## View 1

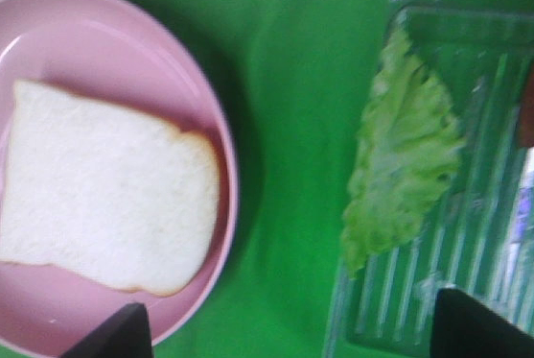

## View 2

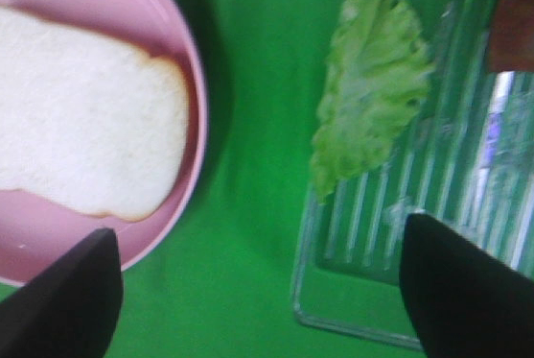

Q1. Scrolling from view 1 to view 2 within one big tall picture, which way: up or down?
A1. down

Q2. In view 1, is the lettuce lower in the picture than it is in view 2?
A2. yes

